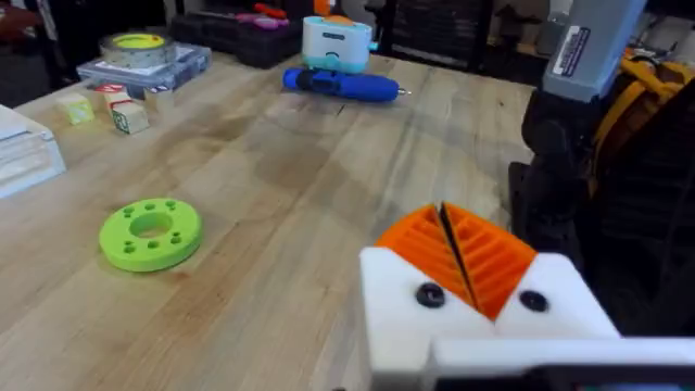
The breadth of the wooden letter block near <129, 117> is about 1.6 inches.
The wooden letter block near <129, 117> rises 1.2 inches from the table.
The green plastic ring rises 0.8 inches from the table.
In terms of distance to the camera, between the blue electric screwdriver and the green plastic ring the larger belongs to the blue electric screwdriver.
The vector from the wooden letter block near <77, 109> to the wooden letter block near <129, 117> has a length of 3.2 inches.
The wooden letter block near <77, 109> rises 1.2 inches from the table.
